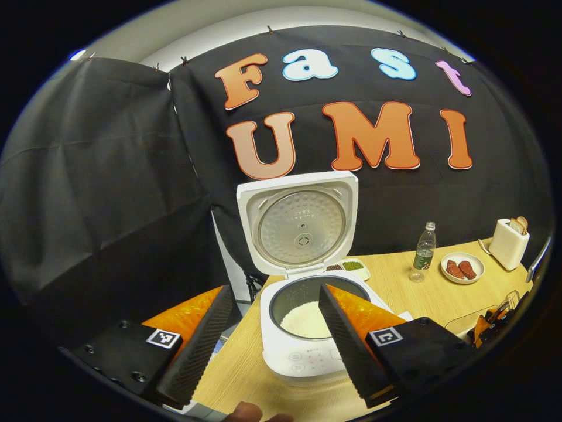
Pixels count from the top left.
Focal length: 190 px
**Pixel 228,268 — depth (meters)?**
1.099 m

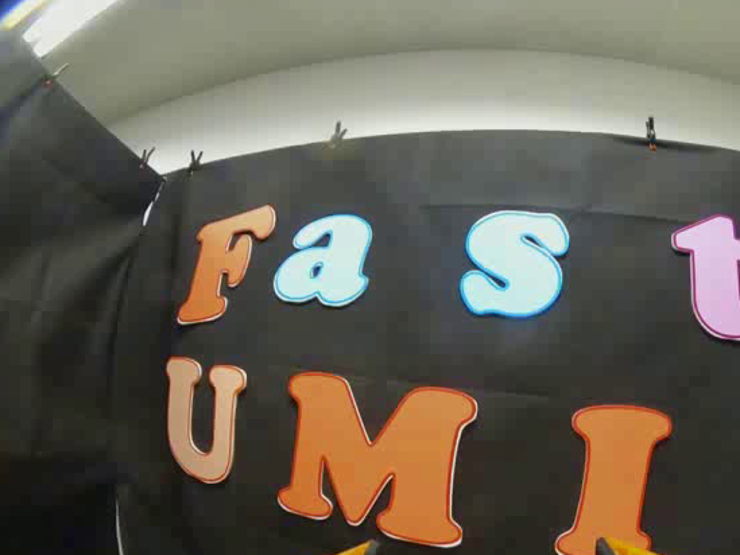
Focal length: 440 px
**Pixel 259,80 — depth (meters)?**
1.827 m

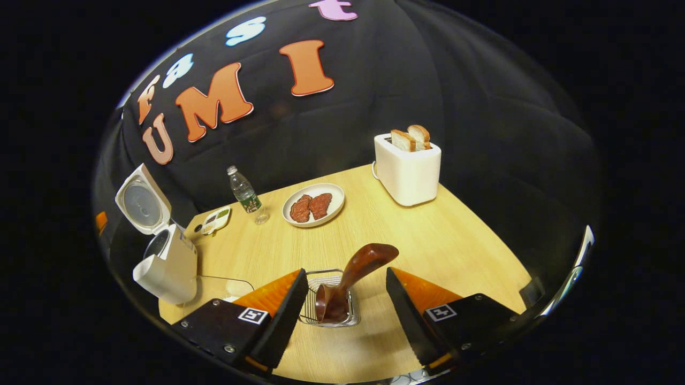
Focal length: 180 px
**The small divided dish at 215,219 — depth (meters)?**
0.574 m

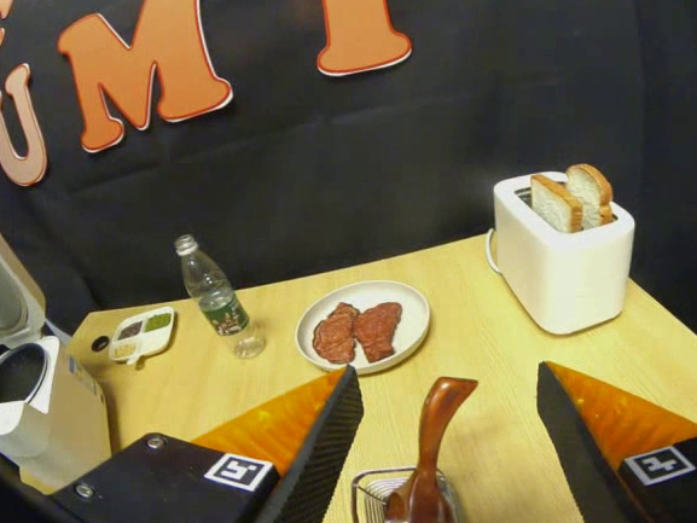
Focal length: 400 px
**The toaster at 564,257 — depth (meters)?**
0.349 m

